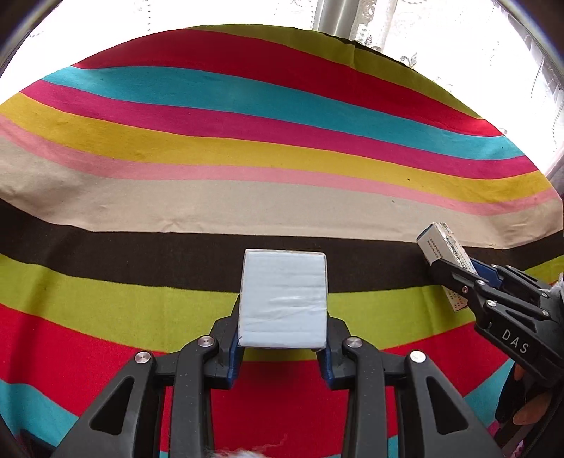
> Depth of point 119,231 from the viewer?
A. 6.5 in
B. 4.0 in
A
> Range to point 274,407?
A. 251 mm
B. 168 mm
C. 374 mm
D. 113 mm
D
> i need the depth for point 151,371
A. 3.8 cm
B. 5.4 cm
B
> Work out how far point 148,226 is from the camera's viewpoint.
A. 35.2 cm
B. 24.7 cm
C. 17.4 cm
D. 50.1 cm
C
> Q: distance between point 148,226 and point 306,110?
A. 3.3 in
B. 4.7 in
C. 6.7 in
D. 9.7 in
D
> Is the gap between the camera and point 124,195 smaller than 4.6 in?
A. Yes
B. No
B
